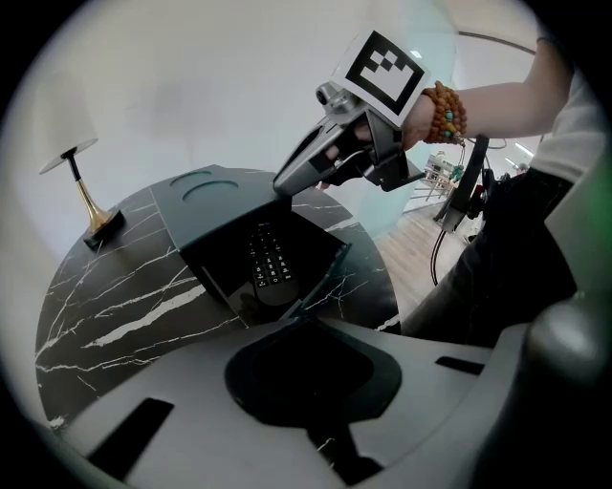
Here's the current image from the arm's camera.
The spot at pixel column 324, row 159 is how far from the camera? 128 millimetres
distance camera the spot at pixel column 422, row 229 1719 millimetres
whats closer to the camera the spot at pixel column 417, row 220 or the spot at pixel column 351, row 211 The spot at pixel column 351, row 211
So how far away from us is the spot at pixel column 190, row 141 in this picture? 361 millimetres
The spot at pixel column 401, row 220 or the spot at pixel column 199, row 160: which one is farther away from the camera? The spot at pixel column 401, row 220
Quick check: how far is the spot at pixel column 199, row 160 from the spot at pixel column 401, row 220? 2182 millimetres
